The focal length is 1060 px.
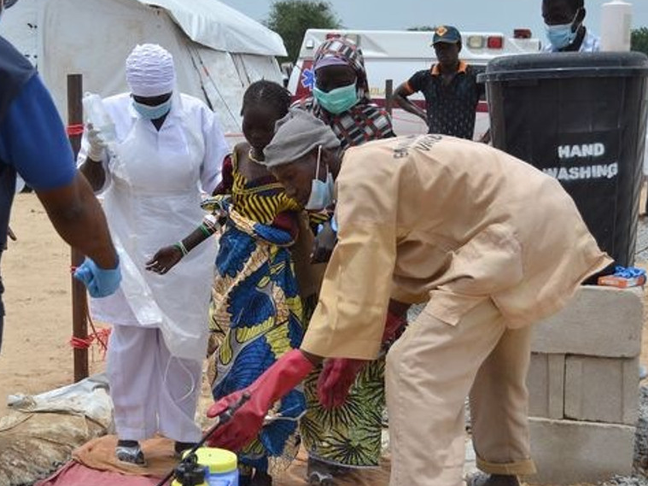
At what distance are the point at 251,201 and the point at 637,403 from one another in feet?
5.52

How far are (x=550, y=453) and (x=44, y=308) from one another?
4.44m

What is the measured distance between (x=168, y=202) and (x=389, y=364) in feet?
5.10

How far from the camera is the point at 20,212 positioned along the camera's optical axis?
40.8 feet

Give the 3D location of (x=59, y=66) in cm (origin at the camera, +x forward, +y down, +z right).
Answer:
(1392, -236, -352)

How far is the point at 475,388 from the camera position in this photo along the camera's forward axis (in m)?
3.83

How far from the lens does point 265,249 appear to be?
399 centimetres

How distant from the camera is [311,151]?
3.50 metres

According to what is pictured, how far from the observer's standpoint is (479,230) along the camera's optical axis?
3.17 metres

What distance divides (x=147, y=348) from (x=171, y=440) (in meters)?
0.53

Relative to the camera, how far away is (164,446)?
470 cm

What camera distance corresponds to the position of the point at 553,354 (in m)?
4.22

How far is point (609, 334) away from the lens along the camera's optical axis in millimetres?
4150

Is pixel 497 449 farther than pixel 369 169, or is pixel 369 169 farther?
pixel 497 449

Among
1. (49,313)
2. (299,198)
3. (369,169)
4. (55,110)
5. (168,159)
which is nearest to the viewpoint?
(55,110)

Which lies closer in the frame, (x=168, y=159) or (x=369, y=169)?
(x=369, y=169)

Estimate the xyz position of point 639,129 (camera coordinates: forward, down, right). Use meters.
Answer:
(4.22, -0.44, 1.22)

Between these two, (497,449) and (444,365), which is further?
(497,449)

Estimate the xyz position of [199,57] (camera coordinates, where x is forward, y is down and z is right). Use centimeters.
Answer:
(1537, -270, -182)

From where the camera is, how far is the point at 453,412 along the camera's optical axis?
317 centimetres

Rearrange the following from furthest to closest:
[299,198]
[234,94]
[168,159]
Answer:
[234,94]
[168,159]
[299,198]

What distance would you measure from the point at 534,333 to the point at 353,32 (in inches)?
439

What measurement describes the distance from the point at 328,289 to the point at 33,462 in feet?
6.52
